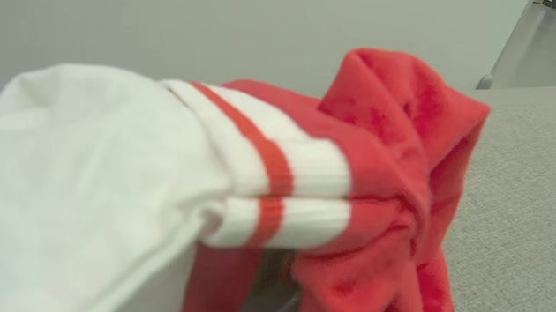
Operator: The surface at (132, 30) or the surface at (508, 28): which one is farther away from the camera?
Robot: the surface at (508, 28)
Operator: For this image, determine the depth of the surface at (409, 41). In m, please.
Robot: ~0.797 meters
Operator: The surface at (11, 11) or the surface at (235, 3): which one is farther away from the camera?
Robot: the surface at (235, 3)
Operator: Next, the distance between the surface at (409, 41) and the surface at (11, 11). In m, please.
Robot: ~0.615 meters
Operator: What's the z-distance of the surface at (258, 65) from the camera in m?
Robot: ~0.673 meters
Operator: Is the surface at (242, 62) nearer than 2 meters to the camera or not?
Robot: yes
